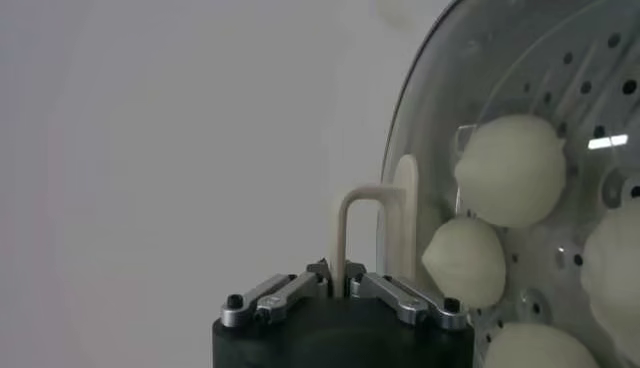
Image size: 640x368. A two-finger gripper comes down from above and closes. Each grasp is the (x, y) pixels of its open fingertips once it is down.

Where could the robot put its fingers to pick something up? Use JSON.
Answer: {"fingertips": [[490, 114], [514, 237]]}

